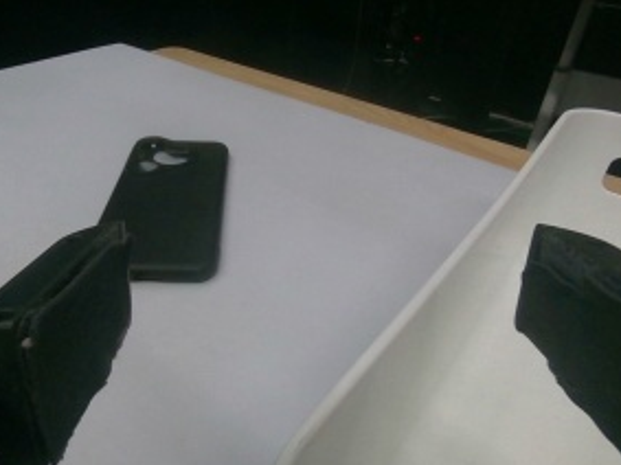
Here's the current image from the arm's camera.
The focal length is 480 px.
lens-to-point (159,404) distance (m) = 0.204
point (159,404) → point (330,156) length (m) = 0.259
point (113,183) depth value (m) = 0.345
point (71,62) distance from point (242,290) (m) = 0.464
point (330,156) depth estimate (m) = 0.407
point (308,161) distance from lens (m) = 0.396
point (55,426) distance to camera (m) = 0.064
